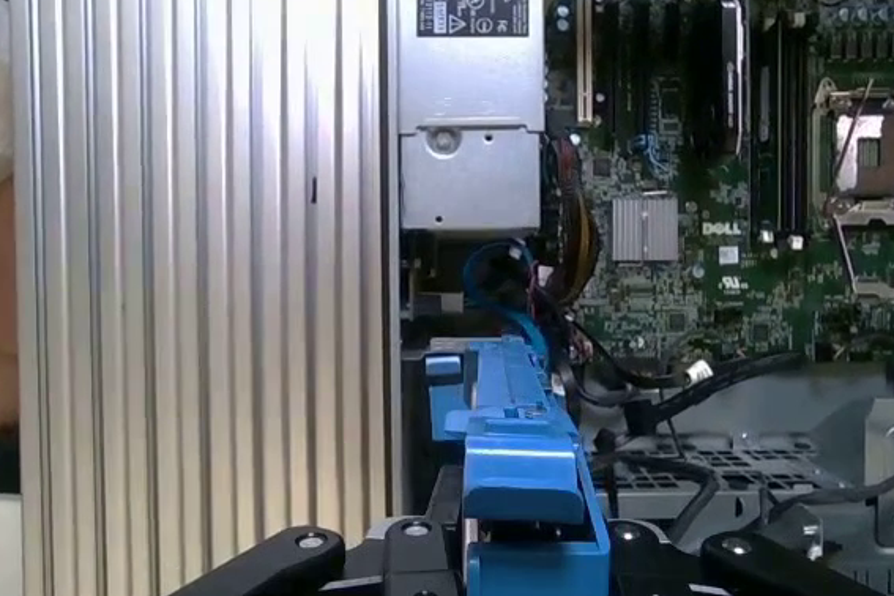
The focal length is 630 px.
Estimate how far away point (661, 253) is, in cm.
41.5
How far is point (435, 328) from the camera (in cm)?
34.1
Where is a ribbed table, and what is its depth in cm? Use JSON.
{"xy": [188, 227], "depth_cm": 44.4}
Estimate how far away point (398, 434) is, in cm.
27.8
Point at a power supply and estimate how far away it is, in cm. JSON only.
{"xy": [464, 149], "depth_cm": 27.9}
